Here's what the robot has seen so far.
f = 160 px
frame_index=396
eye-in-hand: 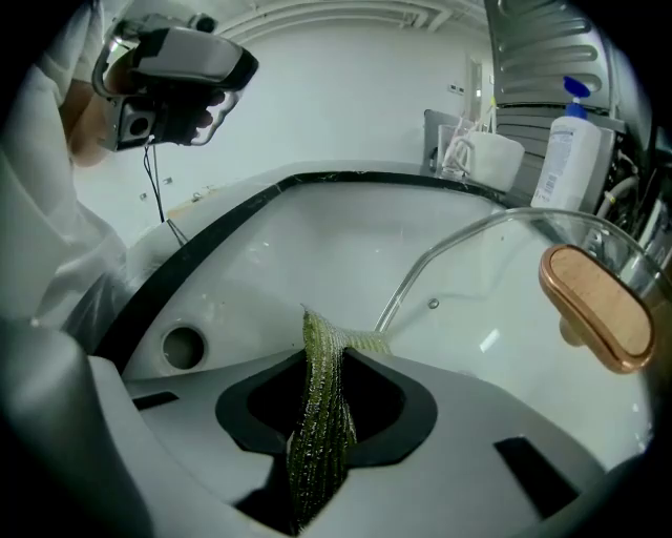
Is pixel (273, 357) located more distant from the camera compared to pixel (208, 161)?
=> nope
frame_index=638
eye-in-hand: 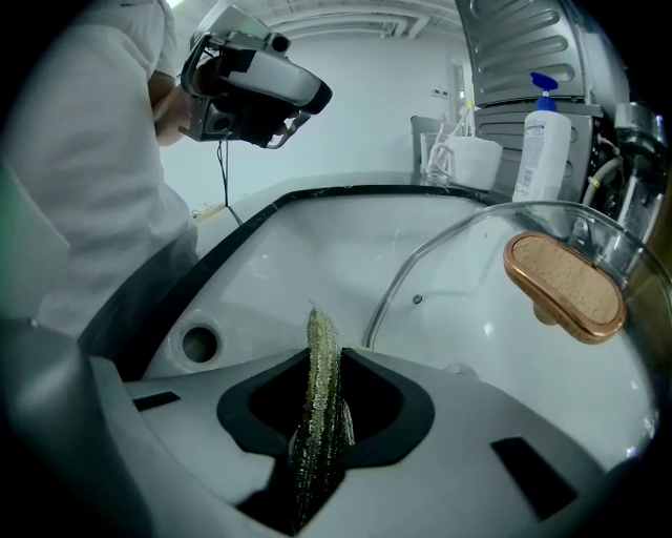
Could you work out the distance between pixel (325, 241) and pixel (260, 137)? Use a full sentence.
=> The segment joining pixel (325, 241) and pixel (260, 137) has a length of 15.4 cm.
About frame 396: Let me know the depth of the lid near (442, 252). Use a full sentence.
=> The estimated depth of the lid near (442, 252) from the camera is 17.5 cm.
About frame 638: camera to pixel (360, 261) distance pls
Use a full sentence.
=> The distance between the camera and pixel (360, 261) comes out to 21.4 cm.
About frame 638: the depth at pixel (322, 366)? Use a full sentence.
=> The estimated depth of pixel (322, 366) from the camera is 8.9 cm.
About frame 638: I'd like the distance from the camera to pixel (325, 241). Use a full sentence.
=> The z-distance from the camera to pixel (325, 241) is 22.5 cm.
